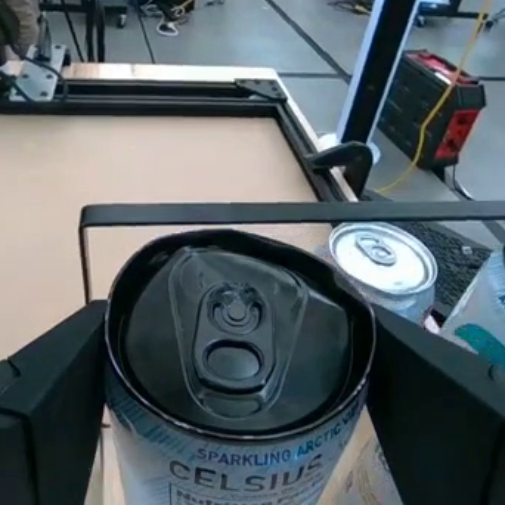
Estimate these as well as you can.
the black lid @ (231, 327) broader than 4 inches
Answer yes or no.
no

